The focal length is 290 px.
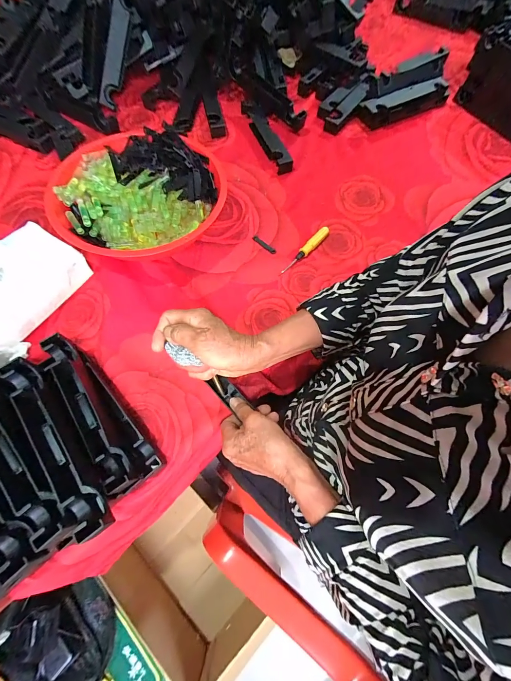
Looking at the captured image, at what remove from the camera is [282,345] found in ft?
1.08

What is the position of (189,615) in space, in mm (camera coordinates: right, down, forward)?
(-167, 692, 739)

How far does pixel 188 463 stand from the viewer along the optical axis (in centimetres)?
37.3

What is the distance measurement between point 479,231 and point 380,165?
443 millimetres

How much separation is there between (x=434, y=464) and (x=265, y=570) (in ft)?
0.86

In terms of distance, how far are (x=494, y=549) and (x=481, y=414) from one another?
2.45 inches

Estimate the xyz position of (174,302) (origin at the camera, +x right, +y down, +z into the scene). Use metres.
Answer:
(-0.121, -0.057, 0.440)

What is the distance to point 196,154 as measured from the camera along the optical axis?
0.46m

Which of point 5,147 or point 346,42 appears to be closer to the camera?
point 5,147

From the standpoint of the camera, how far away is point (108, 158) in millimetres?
447

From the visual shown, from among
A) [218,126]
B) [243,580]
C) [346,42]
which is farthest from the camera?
[346,42]

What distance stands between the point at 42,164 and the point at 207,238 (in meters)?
0.36

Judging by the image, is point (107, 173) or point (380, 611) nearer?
point (380, 611)

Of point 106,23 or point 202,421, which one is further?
point 106,23

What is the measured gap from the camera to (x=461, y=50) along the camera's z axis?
70.4 centimetres

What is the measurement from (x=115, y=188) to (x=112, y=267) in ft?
0.41

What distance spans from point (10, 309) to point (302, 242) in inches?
16.93

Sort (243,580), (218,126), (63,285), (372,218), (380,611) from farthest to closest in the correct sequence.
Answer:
1. (218,126)
2. (372,218)
3. (63,285)
4. (243,580)
5. (380,611)

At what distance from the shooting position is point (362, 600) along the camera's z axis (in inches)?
9.47

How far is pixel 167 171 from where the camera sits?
18.21 inches

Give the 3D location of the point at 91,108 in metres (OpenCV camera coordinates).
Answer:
(-0.324, -0.457, 0.577)

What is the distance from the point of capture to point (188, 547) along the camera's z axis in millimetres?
770

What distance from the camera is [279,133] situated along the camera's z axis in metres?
0.59
